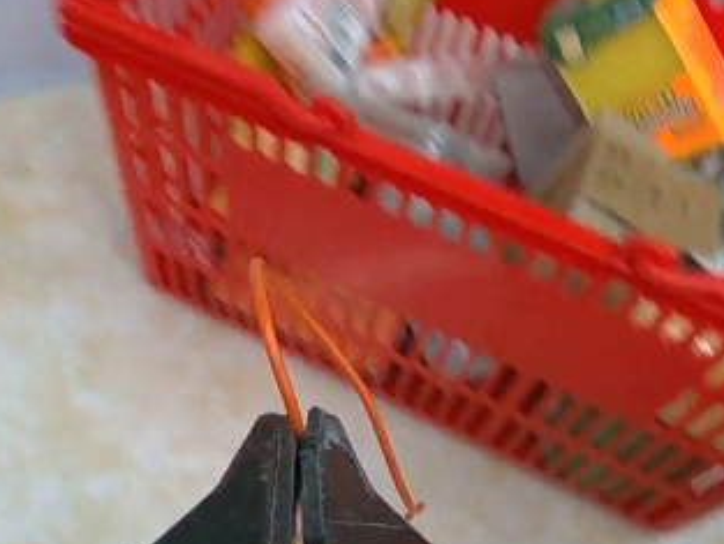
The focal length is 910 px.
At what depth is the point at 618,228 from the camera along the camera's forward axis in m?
0.500

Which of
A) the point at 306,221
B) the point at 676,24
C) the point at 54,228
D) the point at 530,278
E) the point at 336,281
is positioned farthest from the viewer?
the point at 54,228

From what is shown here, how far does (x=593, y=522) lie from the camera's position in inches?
22.28

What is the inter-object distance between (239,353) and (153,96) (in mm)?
209

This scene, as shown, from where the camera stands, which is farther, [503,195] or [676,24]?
[676,24]

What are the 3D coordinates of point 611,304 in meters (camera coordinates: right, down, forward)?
(0.110, 0.015, 0.408)

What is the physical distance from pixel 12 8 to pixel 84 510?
1.269 ft

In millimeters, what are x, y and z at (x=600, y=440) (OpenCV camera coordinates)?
(131, 94, 506)

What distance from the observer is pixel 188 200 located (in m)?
0.501

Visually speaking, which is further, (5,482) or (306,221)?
(5,482)

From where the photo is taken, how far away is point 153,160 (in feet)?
1.597

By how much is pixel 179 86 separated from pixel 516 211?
0.161m

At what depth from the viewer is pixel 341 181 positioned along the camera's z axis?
42.7 cm

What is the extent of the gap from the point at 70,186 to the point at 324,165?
0.297 m

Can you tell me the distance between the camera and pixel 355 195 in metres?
0.432

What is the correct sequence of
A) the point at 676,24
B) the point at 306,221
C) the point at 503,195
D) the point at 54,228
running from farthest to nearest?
the point at 54,228 → the point at 676,24 → the point at 306,221 → the point at 503,195

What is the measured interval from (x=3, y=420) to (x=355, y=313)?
0.225 meters

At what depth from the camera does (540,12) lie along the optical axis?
649 mm

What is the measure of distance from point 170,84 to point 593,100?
29.6cm

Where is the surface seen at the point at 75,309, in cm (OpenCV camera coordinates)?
(-19.2, 2.5, 59.2)

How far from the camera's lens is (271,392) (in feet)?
1.901

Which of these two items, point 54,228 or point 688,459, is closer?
point 688,459

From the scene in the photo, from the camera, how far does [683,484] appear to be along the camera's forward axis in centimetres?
50.3
